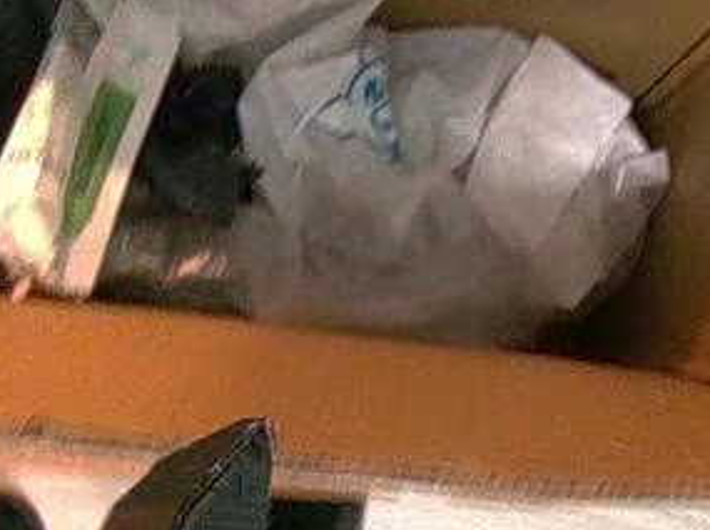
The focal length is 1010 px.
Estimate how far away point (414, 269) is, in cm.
49.5
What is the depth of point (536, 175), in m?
0.511
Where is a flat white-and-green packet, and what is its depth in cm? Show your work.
Pixel: (73, 123)
Edge pixels: (22, 102), (140, 151)
Apparent size = sqrt((140 - 22)^2 + (151 - 102)^2) = 128 px
Real size: about 5.0 cm
Depth = focal length * real size / apparent size = 1010 * 5.0 / 128 = 39.5 cm
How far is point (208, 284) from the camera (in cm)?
46.3
